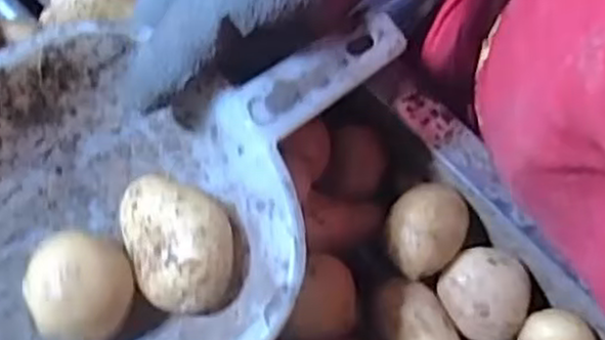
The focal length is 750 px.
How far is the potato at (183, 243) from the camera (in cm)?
36.3
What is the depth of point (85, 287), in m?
0.34
